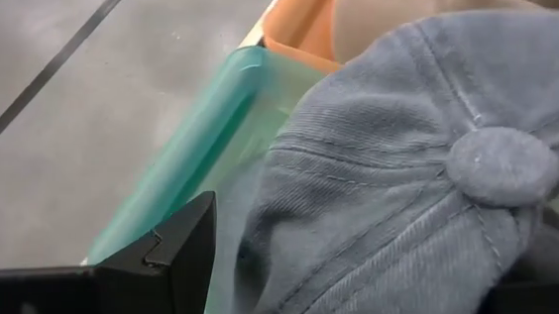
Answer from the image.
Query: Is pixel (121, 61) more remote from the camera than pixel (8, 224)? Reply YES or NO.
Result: YES.
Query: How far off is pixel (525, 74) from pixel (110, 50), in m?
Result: 1.69 m.
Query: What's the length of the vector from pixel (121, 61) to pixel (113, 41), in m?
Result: 0.14 m.
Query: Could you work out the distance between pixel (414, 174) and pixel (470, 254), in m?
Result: 0.02 m.
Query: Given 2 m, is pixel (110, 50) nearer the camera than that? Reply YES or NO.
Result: YES.
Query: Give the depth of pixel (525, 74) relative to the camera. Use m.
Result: 0.08 m.
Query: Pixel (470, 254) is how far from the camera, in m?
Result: 0.06 m.
